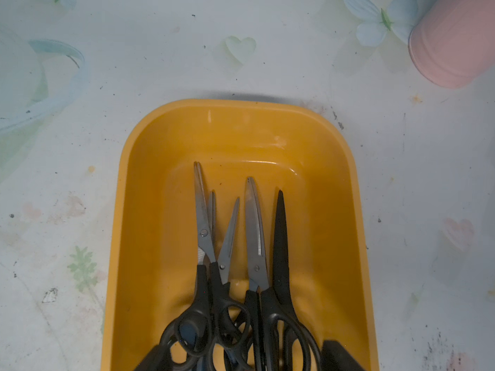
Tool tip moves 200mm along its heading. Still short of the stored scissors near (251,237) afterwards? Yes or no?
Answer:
No
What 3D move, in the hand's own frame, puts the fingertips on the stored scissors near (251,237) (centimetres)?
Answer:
Right 1.0cm, then down 2.3cm, then forward 12.1cm
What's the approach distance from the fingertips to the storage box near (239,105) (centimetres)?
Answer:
Around 13.3cm
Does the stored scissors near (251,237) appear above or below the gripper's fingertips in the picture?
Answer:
Above
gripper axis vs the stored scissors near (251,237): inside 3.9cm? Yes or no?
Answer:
Yes
